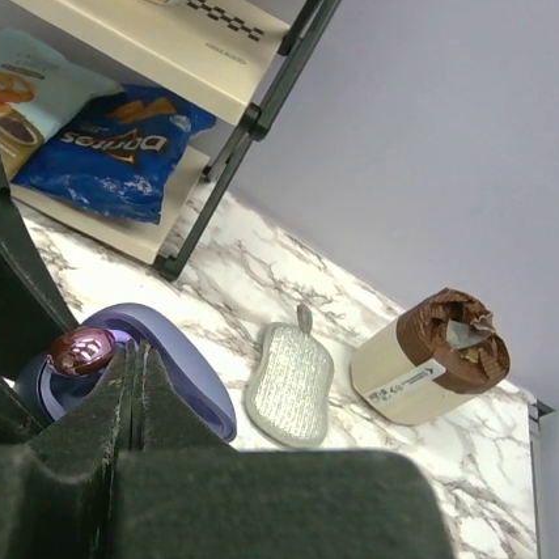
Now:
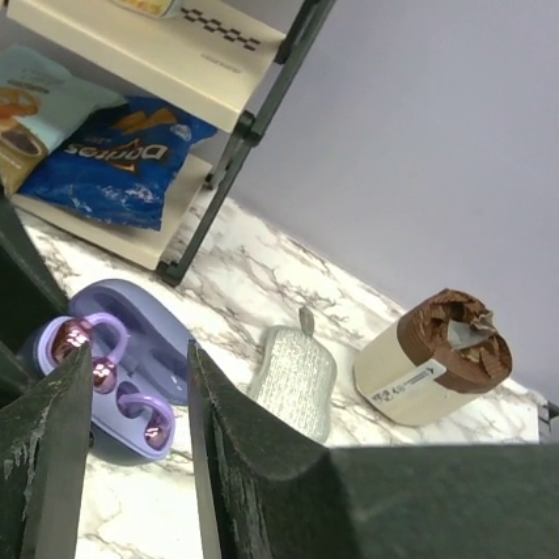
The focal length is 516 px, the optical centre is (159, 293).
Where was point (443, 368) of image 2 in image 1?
[442, 368]
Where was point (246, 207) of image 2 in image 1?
[243, 201]
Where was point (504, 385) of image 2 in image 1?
[498, 385]
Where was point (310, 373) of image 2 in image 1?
[308, 371]
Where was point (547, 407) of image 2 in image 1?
[537, 406]
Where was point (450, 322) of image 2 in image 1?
[450, 322]
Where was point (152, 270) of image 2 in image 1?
[149, 264]
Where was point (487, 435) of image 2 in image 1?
[480, 434]
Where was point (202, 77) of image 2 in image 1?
[207, 67]
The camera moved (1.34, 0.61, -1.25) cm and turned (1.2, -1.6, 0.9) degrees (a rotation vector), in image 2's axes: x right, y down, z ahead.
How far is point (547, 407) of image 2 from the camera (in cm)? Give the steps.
In image 1: (537, 406)
Lens distortion: too large to triangulate
Depth ≈ 72.3 cm
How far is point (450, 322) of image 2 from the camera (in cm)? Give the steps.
In image 1: (450, 322)
Lens distortion: small
Corrected for the turn = (450, 322) rotated by (-1.2, 1.6, -0.9) degrees = (470, 329)
Parallax in x = 470 − 450 = 20 px
Pixels from centre = 470 − 159 = 311 px
Depth = (focal length × move right − pixels from centre × move ahead) / parallax = (516 × 1.34 − 311 × (-1.25)) / 20 = (691.44 − (-388.75)) / 20 = 1080.19 / 20 = 54.0 cm
